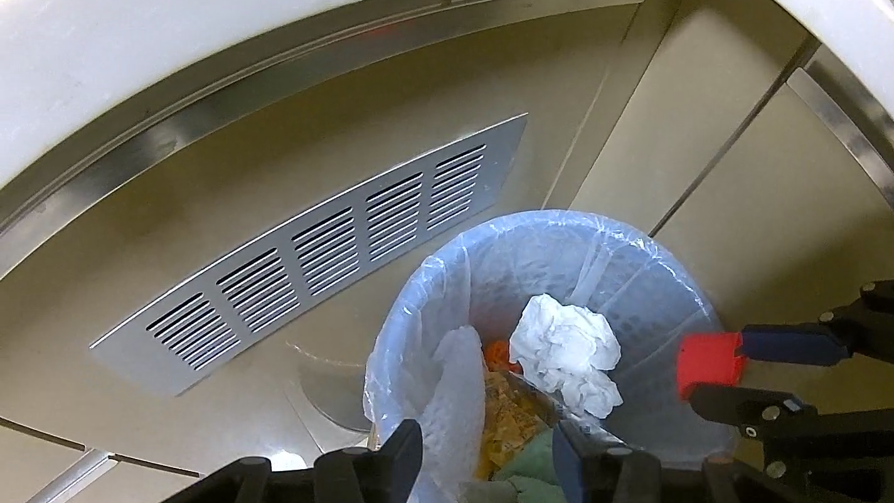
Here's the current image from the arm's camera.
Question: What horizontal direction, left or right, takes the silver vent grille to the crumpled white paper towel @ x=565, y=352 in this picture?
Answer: Right.

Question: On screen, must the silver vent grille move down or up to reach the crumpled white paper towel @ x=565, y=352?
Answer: Down.

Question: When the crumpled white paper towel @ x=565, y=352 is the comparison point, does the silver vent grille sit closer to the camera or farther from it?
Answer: Closer.

